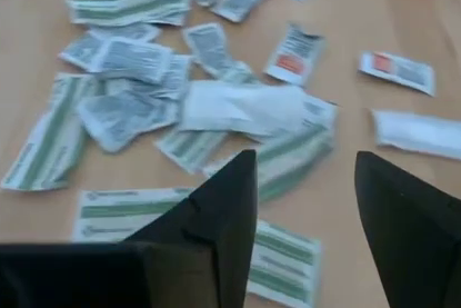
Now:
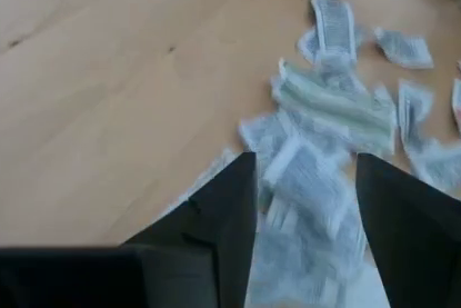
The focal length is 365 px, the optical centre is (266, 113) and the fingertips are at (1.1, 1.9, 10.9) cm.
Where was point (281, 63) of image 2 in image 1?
[71, 1]
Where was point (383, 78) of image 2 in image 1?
out of view
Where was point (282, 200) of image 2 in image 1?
[115, 79]
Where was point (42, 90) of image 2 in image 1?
out of view
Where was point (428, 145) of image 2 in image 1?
out of view
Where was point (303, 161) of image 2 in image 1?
[117, 50]
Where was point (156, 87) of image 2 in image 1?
out of view
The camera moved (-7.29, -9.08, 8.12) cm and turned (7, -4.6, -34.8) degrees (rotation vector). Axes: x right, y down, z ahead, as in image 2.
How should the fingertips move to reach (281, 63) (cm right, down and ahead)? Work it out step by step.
Match in image 1: (71, 1)
Lens distortion: small
Corrected for the turn = (71, 1) rotated by (-7, 4.6, 34.8) degrees = (191, -27)
Parallax in x = 191 - 281 = -90 px
Pixels from centre = 191 - 266 = -75 px
Depth = (focal length × move right - pixels from centre × move ahead) / parallax = (365 × (-7.29) - (-75) × 8.12) / (-90) = (-2660.85 - (-609)) / (-90) = -2051.85 / (-90) = 22.8 cm
Right of the camera = (x - centre x) × depth / focal length = (281 - 266) × 22.8 / 365 = 0.9 cm
Down from the camera = (y - centre y) × depth / focal length = (63 - 113) × 22.8 / 365 = -3.1 cm
Offset = (right, down, depth) - fingertips = (0.9, -3.1, 22.8) - (1.1, 1.9, 10.9) = (-0.2, -5.0, 11.9) cm
Between the fingers? no
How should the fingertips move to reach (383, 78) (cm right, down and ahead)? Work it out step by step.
Match in image 1: out of view, so can't triangulate
Depth ≈ 27.4 cm
Right of the camera = (x - centre x) × depth / focal length = (383 - 266) × 27.4 / 365 = 8.8 cm
Down from the camera = (y - centre y) × depth / focal length = (78 - 113) × 27.4 / 365 = -2.6 cm
Offset = (right, down, depth) - fingertips = (8.8, -2.6, 27.4) - (1.1, 1.9, 10.9) = (7.7, -4.5, 16.5) cm
Between the fingers? no
